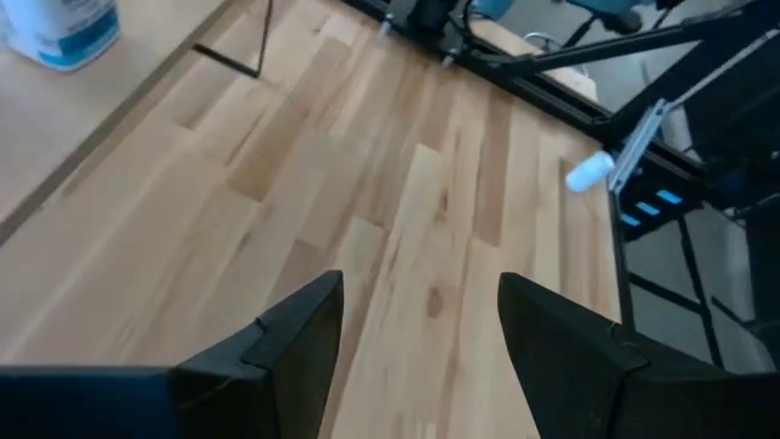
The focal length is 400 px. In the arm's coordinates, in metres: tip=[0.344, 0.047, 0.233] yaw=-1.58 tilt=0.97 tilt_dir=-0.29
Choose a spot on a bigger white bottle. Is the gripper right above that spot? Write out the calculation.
Bigger white bottle: at (61, 31)
Spot straight below the gripper: (287, 408)
Error right in the picture ~ -0.157 m
Error up in the picture ~ 0.139 m
Picture right, in the arm's axes = (cos(yaw), sin(yaw)) = (cos(-1.58), sin(-1.58)) = (-0.009, -1.000)
Picture up, in the arm's axes = (-sin(yaw), cos(yaw)) = (1.000, -0.009)
Move = error right * picture right + error up * picture up = -0.157 * (-0.009, -1.000) + 0.139 * (1.000, -0.009) = (0.140, 0.156) m
Target = tip + move = (0.344, 0.047) + (0.140, 0.156) = (0.484, 0.203) m
Length of the move = sqrt(0.140**2 + 0.156**2) = 0.210 m
Lined up (within 0.02 m)? 0.210 >= 0.02, so no
